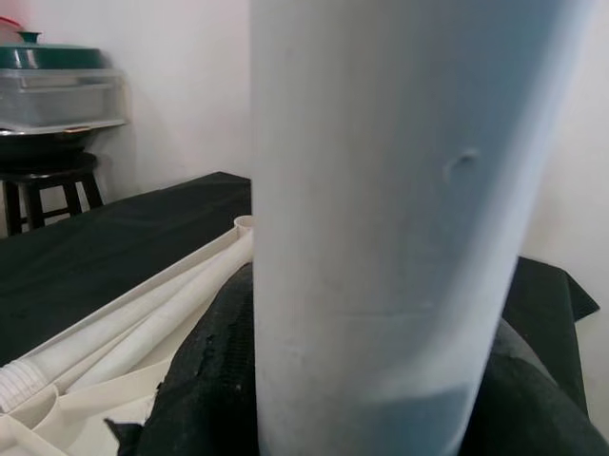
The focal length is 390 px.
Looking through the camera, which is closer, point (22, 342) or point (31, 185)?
point (22, 342)

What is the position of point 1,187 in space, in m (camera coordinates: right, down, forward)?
(-0.805, -0.113, 1.012)

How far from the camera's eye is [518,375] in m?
0.066

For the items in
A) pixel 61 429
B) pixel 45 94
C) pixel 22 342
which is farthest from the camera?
pixel 45 94

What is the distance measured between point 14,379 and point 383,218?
0.385 m

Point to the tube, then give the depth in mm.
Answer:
[400,190], 51 mm

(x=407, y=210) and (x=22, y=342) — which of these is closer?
(x=407, y=210)

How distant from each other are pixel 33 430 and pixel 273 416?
335 mm

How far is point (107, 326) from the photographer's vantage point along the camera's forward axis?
393 mm

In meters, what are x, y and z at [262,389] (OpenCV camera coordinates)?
(-0.007, 0.025, 0.061)

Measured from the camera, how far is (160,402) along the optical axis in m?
0.060

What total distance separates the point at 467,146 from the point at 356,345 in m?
0.033

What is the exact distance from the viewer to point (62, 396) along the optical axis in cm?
31.5

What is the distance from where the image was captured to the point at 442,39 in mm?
45

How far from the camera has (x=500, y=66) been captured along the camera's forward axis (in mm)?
47

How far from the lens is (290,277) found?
0.196ft

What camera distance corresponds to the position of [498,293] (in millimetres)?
65

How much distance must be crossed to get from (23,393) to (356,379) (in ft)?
1.187
